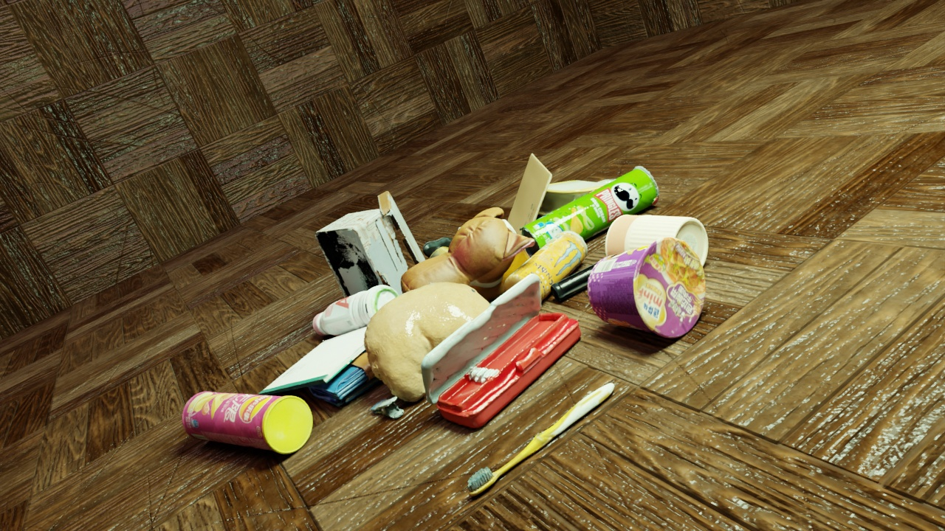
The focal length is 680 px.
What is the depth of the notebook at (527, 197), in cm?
125.5
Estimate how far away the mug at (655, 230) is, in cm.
90.5
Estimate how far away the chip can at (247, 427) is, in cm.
90.9
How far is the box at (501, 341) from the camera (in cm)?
80.1
